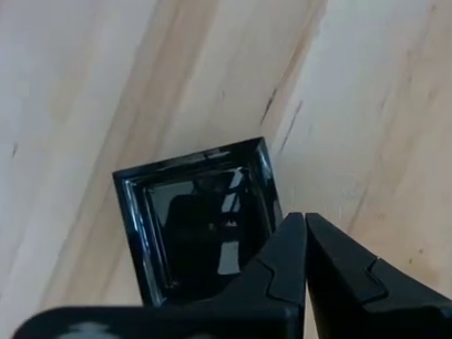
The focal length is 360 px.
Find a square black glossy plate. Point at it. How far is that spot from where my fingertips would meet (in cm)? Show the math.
Where the fingertips would meet: pixel (312, 232), depth ≈ 10.9 cm
Square black glossy plate: pixel (198, 202), depth ≈ 15.0 cm
Ahead = object depth − fingertip depth = 15.0 − 10.9 = 4.1 cm
Right of the fingertips ≈ -4.3 cm
Down from the fingertips ≈ -0.6 cm
Straight-line distance = √(ahead² + right² + down²) = √(4.1² + (-4.3)² + (-0.6)²) = 6.0 cm
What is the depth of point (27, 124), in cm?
15.9
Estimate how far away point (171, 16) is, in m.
0.159
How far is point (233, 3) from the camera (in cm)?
15.9
